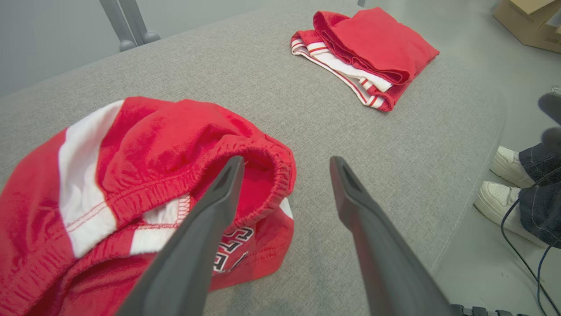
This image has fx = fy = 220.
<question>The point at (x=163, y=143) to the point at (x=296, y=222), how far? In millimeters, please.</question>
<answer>My estimate is 125 mm.</answer>
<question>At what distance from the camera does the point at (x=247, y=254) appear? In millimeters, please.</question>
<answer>I'd estimate 149 mm.</answer>
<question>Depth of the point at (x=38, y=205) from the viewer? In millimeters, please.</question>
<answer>Around 104 mm.</answer>
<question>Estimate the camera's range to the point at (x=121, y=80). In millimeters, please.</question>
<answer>Approximately 266 mm.</answer>
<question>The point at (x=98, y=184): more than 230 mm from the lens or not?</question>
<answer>no</answer>
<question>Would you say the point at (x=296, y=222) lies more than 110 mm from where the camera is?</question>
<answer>yes</answer>
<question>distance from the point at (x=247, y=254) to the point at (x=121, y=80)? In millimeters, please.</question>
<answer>Close to 271 mm.</answer>
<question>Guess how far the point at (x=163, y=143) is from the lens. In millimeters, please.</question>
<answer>Somewhere near 135 mm.</answer>
